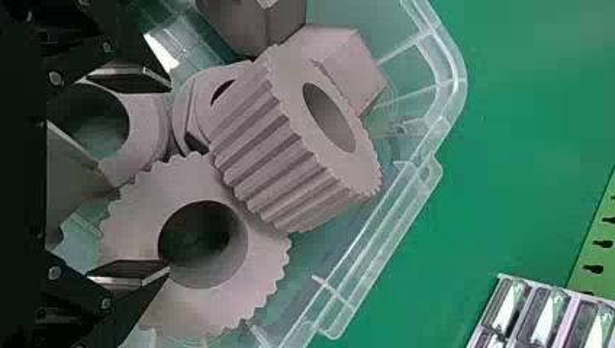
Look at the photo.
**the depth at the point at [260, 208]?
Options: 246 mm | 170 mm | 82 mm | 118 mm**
170 mm

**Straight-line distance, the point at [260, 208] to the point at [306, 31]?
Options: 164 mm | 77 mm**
164 mm

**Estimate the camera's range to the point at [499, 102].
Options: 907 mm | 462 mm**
462 mm

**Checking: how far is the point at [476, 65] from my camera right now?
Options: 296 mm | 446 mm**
446 mm

